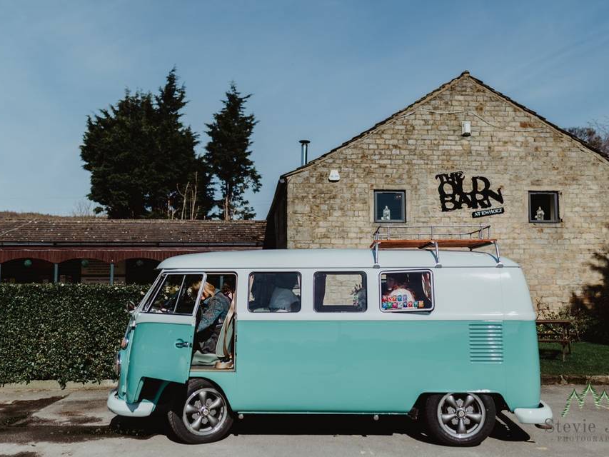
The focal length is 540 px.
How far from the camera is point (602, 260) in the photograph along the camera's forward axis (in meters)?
15.6

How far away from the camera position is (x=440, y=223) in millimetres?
15573

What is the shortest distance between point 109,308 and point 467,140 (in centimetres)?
1120

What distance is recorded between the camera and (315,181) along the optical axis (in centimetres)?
1554

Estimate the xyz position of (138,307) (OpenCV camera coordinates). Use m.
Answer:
(-2.03, 0.96, 6.58)

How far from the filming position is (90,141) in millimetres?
45691

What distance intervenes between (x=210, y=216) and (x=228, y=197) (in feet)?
7.63

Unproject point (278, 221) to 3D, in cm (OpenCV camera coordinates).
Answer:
(-96, -27, 1953)

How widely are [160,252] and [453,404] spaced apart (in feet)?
54.3

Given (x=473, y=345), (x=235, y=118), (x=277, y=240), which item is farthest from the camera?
(x=235, y=118)

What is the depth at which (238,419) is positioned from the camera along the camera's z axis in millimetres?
7186

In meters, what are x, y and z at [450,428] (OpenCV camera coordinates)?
(1.66, 2.27, 6.07)

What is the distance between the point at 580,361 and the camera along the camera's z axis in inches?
426

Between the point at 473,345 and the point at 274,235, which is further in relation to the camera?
the point at 274,235

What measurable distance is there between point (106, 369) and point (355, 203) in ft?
27.8

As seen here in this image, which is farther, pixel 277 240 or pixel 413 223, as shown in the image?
pixel 277 240

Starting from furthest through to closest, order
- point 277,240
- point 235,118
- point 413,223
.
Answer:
point 235,118
point 277,240
point 413,223

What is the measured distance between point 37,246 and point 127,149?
2341 cm

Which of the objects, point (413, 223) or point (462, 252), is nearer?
point (462, 252)

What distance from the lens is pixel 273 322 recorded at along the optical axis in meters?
6.18

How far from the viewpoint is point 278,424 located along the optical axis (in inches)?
276

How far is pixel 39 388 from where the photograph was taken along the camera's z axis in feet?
30.7

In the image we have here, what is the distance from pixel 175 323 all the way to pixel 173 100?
45645 millimetres
